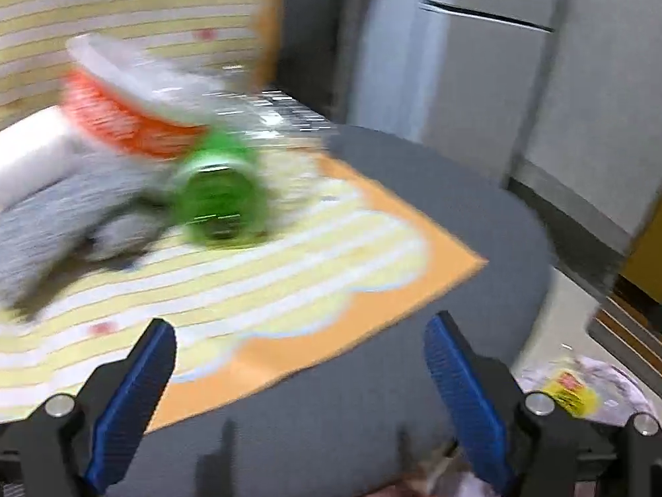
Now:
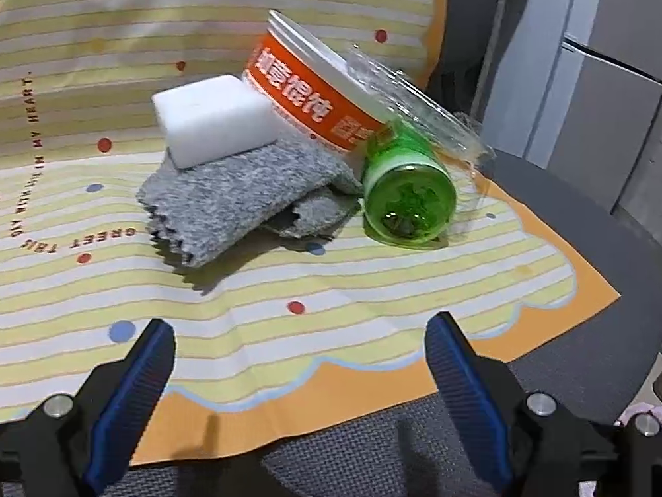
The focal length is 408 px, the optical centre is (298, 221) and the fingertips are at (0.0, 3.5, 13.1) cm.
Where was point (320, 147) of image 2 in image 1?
[126, 164]
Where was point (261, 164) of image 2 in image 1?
[65, 194]
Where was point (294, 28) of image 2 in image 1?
[101, 49]
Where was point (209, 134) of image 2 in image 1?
[20, 173]
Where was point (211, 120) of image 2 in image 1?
[20, 160]
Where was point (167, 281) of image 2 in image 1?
out of view
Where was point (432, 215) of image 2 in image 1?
[244, 212]
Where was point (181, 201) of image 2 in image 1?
out of view
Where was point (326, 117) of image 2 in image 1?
[136, 132]
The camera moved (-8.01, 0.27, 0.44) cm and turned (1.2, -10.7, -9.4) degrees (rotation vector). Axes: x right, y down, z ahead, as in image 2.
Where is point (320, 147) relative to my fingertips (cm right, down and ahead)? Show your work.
In image 1: (126, 164)
Lens distortion: too large to triangulate
Depth: about 28.8 cm
Right of the camera = (x - centre x) * depth / focal length = (320 - 298) * 28.8 / 408 = 1.6 cm
Down from the camera = (y - centre y) * depth / focal length = (147 - 221) * 28.8 / 408 = -5.2 cm
From the fingertips = (right, down, depth) - fingertips = (1.6, -5.2, 28.8) - (0.0, 3.5, 13.1) = (1.6, -8.7, 15.7) cm
Between the fingers? no
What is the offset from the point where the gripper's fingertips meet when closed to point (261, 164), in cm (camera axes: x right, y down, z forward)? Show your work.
In image 1: (65, 194)
Lens distortion: too large to triangulate
Depth: about 25.6 cm
Right of the camera = (x - centre x) * depth / focal length = (261 - 298) * 25.6 / 408 = -2.3 cm
Down from the camera = (y - centre y) * depth / focal length = (164 - 221) * 25.6 / 408 = -3.6 cm
From the fingertips = (right, down, depth) - fingertips = (-2.3, -3.6, 25.6) - (0.0, 3.5, 13.1) = (-2.3, -7.1, 12.5) cm
Between the fingers? no
